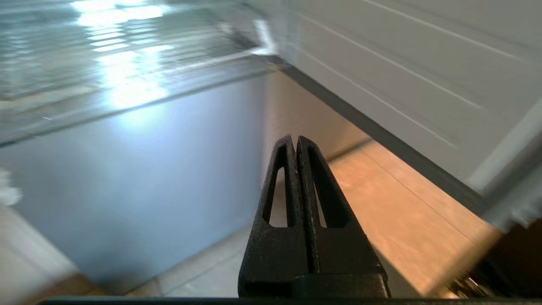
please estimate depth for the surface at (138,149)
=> The distance between the lens and the surface at (138,149) is 25.0 in.
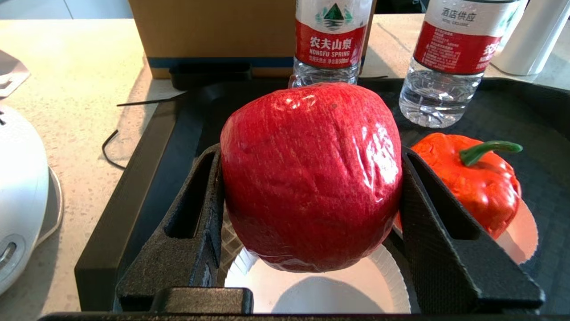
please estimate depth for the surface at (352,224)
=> The distance between the lens and the surface at (352,224) is 3.3 in.
